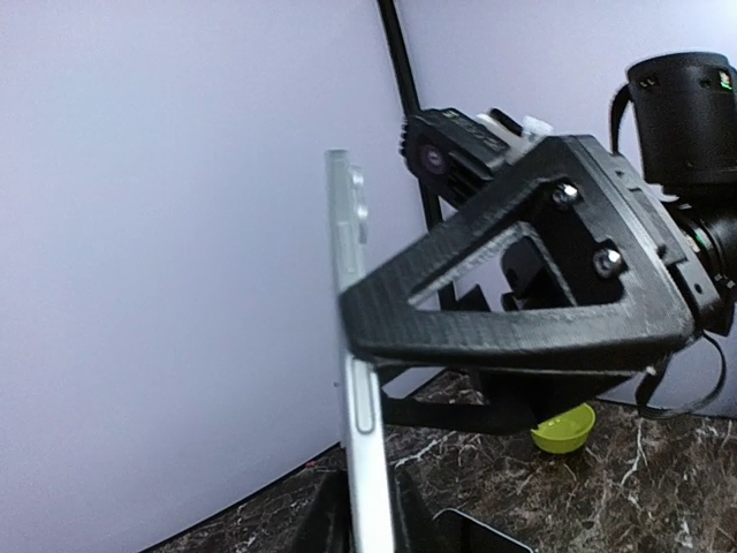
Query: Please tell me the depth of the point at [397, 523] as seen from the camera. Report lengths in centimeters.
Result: 6.7
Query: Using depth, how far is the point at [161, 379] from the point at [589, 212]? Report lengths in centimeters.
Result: 59.5
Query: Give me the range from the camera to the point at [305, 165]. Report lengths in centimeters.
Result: 69.5
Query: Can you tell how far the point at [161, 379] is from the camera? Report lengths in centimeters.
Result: 53.3
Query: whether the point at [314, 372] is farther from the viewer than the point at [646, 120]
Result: yes
